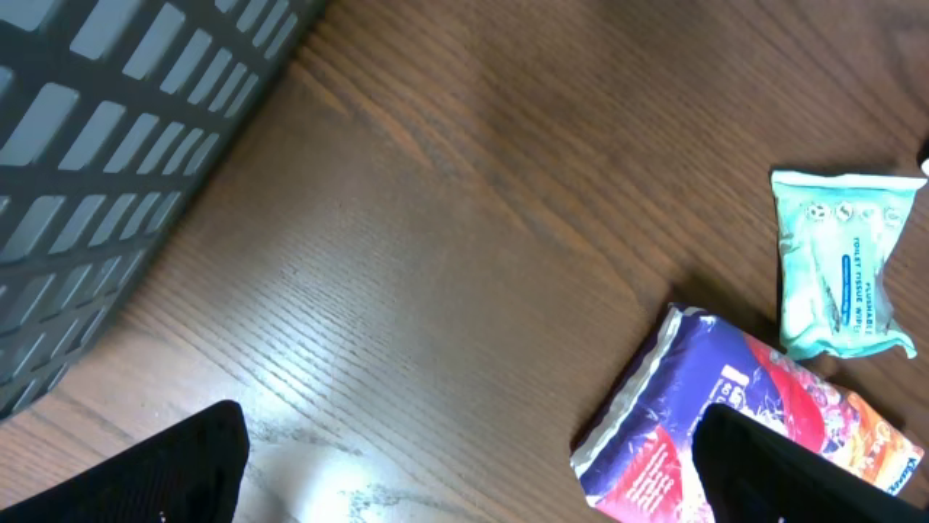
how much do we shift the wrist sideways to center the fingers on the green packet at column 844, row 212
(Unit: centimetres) right: 23.5 centimetres
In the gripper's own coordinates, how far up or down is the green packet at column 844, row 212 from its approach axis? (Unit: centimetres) down: 2.8 centimetres
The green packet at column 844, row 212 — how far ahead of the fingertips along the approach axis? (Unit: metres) 0.205 metres
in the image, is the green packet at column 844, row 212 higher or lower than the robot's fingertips higher
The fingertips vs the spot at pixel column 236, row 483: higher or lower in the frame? higher
